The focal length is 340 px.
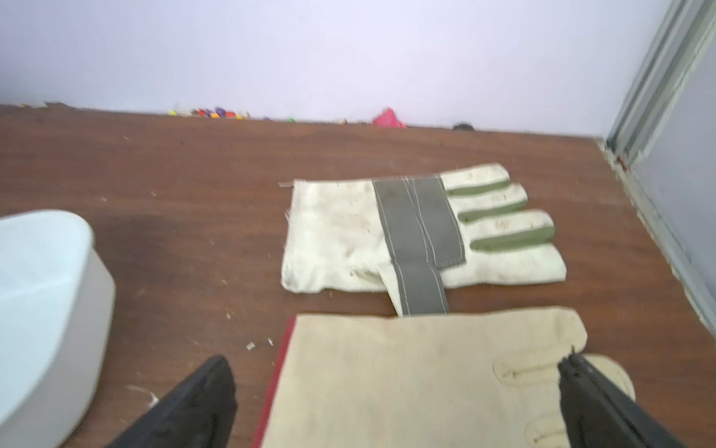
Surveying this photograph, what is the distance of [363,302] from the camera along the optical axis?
0.287 metres

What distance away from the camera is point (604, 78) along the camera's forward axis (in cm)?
37.5

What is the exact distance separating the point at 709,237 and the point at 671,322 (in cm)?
10.6

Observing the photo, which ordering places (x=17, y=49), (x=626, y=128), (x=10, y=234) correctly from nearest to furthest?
(x=10, y=234) → (x=626, y=128) → (x=17, y=49)

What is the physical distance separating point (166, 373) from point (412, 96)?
36.8 cm

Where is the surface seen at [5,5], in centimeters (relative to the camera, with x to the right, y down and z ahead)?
(-43.5, -25.5, 44.1)

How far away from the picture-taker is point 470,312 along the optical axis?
0.896ft

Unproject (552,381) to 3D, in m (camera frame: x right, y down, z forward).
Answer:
(0.130, 0.097, 0.224)

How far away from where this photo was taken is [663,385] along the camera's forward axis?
0.760 feet

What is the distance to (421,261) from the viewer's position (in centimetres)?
29.6

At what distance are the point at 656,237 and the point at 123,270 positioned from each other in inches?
19.91

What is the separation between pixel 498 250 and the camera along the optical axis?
0.301 metres

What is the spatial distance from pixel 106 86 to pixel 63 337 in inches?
16.20

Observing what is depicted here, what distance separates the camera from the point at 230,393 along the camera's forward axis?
10.7cm

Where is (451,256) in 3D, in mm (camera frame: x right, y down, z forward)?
(85, 25, 299)

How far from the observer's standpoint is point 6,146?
462 mm

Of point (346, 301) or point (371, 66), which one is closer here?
point (346, 301)

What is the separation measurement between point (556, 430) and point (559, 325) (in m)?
0.064

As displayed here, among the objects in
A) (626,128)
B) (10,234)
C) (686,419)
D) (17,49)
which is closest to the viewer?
(686,419)

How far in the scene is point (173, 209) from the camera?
371mm

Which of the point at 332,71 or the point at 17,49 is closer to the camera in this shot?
the point at 332,71

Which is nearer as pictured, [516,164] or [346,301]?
[346,301]

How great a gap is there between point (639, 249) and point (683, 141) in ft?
0.426
